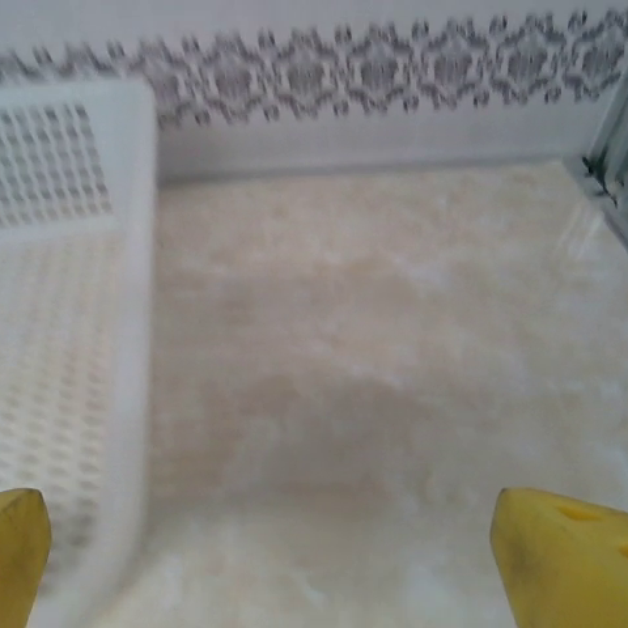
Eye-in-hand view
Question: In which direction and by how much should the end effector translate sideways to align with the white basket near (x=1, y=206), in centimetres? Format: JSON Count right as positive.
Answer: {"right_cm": -20.7}

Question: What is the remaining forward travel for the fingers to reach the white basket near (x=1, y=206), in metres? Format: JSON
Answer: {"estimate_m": 0.329}

